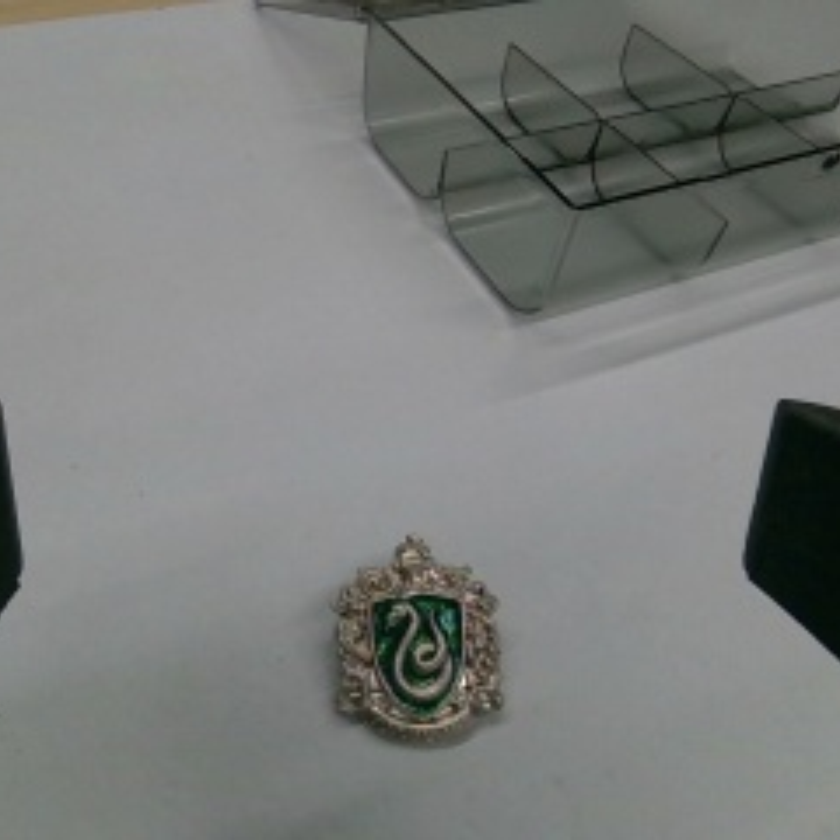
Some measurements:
### is the small metal crest badge located at (418, 631) over 2 cm wide
Write 1 for yes and 0 for no.
1

### How far away does the small metal crest badge located at (418, 631) sit from the point where this was shot?
15.3 cm

